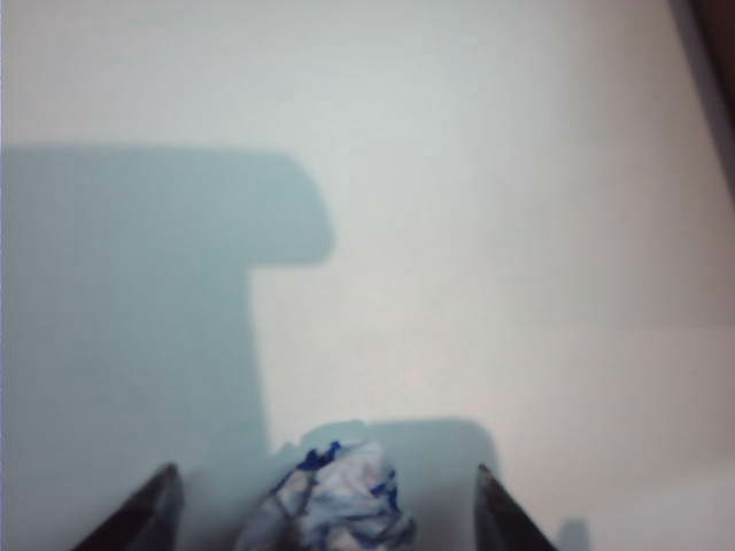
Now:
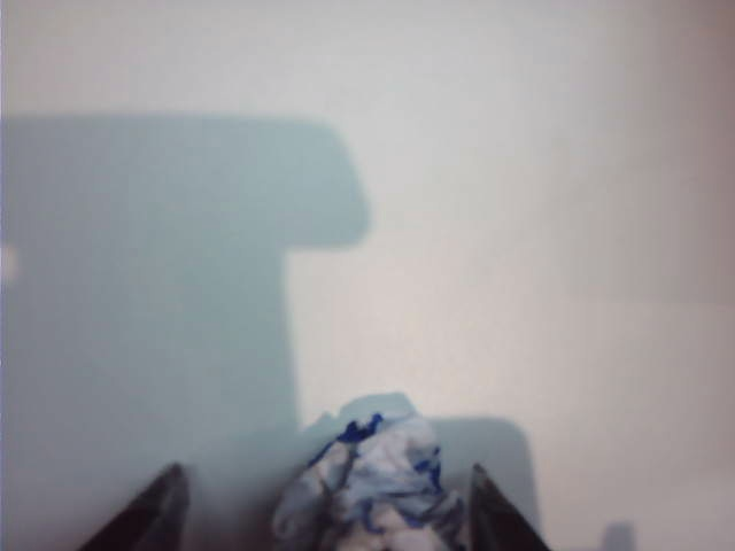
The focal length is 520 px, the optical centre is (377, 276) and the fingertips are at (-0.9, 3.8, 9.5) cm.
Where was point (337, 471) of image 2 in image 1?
[297, 498]
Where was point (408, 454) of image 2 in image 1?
[364, 479]
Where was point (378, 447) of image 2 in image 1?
[336, 473]
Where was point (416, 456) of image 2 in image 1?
[371, 480]
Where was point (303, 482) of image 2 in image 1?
[265, 510]
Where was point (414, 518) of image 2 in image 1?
[368, 539]
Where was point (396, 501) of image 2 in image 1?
[352, 524]
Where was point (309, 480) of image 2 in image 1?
[270, 508]
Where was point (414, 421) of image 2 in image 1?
[369, 448]
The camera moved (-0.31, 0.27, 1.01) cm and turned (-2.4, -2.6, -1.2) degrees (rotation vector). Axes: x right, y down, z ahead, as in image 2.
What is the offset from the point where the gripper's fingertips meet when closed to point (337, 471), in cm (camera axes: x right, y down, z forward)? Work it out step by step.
Match in image 1: (297, 498)
Lens distortion: small, but the shift is too small to rely on once the turn is undone
Estimated depth ~ 9.8 cm
Right of the camera = (x - centre x) * depth / focal length = (337 - 377) * 9.8 / 520 = -0.8 cm
Down from the camera = (y - centre y) * depth / focal length = (471 - 276) * 9.8 / 520 = 3.7 cm
From the fingertips = (right, down, depth) - fingertips = (-0.8, 3.7, 9.8) - (-0.9, 3.8, 9.5) = (0.1, -0.1, 0.3) cm
Would the fingertips close on that exact spot? yes
